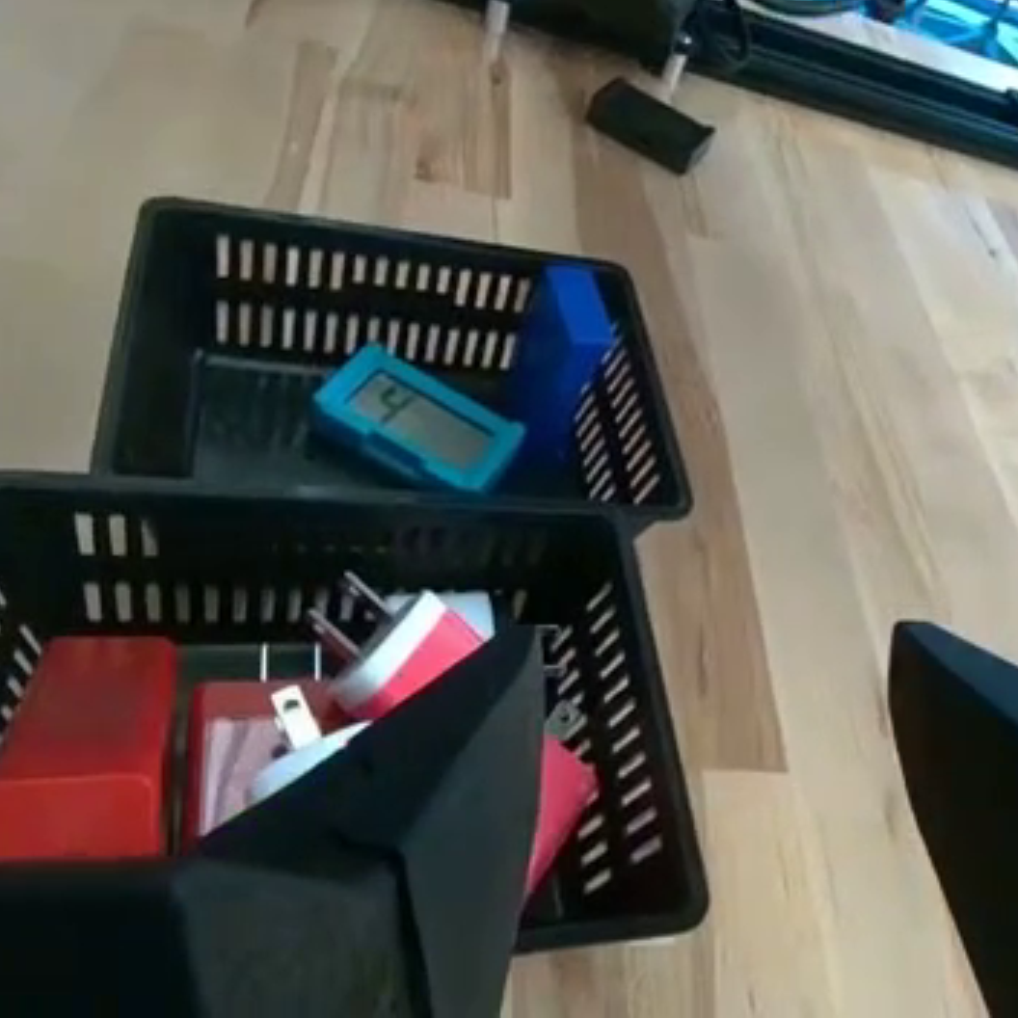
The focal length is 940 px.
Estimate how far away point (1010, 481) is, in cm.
41.9
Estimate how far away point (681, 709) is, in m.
0.288
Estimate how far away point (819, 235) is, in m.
0.497
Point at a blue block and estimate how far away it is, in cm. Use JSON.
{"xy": [565, 339], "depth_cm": 28.7}
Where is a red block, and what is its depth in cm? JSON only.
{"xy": [70, 790], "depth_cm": 16.1}
